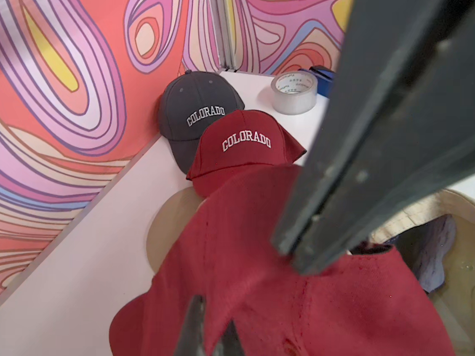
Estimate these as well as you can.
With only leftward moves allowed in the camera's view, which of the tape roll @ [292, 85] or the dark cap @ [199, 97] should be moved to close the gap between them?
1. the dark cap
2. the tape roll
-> 2
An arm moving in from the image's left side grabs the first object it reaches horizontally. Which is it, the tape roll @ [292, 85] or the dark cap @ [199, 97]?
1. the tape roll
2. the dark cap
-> 2
